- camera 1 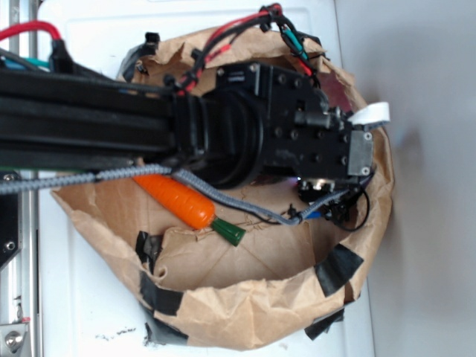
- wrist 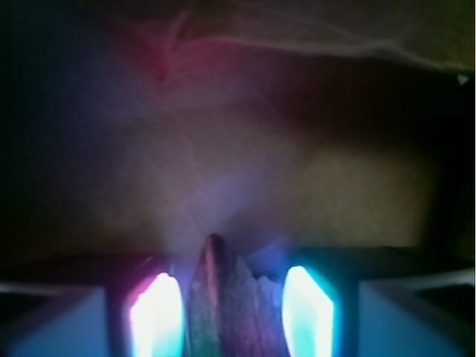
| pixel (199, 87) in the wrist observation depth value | 8.2 centimetres |
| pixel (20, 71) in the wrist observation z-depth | 7.6 centimetres |
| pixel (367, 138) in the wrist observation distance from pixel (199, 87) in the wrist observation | 6.1 centimetres |
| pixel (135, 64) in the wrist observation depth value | 8.1 centimetres |
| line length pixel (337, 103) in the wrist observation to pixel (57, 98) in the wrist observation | 9.5 centimetres |
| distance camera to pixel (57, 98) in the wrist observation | 7.8 centimetres |
